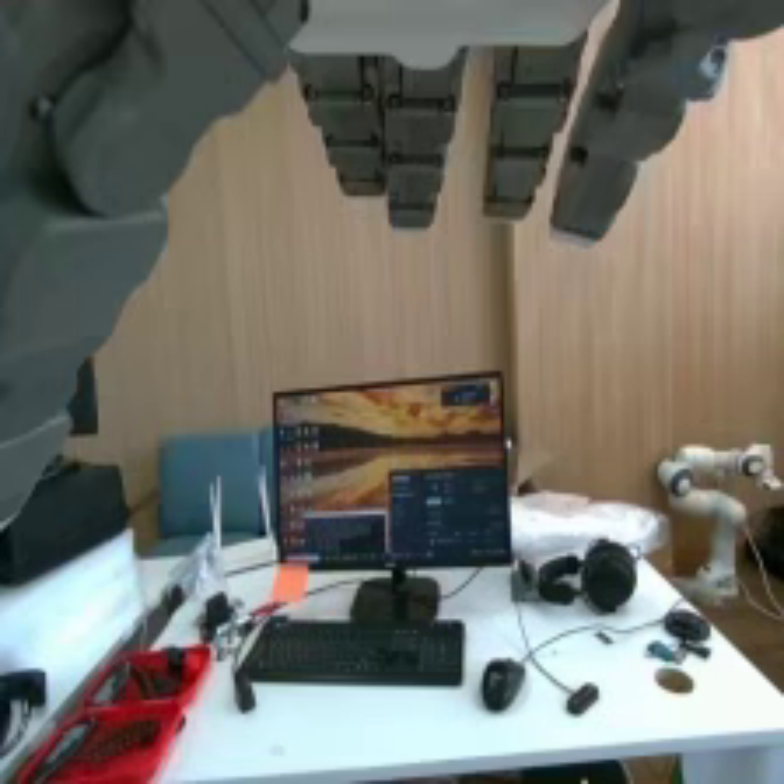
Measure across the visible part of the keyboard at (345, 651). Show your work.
Physical size ≈ 41.6 cm
Opposite edges: (254, 648), (460, 655)
Size in the image = √((460 − 254)² + (655 − 648)²) = 206 px
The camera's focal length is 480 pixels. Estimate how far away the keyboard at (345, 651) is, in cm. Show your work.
Distance from the camera = focal length × physical size ÷ size in the image = 480 × 41.6 ÷ 206 = 96.9 cm
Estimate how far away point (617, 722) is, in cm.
74.3
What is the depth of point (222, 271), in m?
2.659
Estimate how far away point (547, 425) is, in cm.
248.2
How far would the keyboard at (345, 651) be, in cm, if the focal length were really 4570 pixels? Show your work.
Distance from the camera = focal length × physical size ÷ size in the image = 4570 × 41.6 ÷ 206 = 922.9 cm
